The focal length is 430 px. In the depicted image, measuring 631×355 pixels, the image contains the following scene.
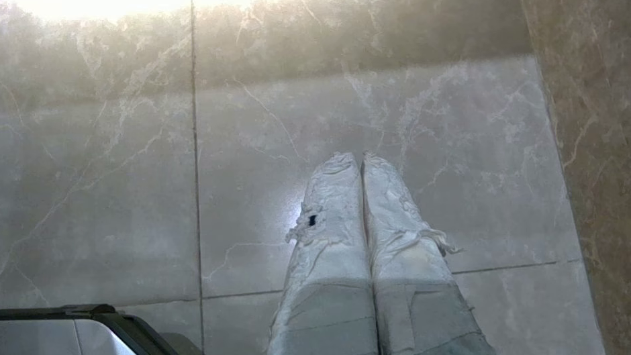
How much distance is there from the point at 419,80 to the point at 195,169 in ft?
1.259

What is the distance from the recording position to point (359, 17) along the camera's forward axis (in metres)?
0.745

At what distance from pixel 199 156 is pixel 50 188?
24.0 cm

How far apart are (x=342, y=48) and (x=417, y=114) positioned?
16.6 cm

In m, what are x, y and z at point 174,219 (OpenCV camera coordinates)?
(-0.217, 0.065, 0.667)

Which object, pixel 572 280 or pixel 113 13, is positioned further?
pixel 113 13

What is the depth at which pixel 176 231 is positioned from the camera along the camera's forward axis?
66.2 centimetres

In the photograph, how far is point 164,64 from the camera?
0.737 meters

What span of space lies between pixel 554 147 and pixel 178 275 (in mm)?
605

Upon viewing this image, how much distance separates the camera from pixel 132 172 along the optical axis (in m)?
0.690

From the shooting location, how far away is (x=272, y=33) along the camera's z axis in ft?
2.436

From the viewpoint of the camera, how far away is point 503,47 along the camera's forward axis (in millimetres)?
719

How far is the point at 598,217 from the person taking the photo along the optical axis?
598 mm

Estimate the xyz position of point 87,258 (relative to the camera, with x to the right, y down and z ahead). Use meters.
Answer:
(-0.345, 0.122, 0.658)

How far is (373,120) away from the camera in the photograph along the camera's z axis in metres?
0.695

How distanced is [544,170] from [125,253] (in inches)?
25.50

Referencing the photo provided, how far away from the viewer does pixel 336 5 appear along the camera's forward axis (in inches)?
29.63

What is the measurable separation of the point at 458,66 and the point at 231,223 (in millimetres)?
442

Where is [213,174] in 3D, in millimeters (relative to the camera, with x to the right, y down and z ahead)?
(-160, -4, 683)
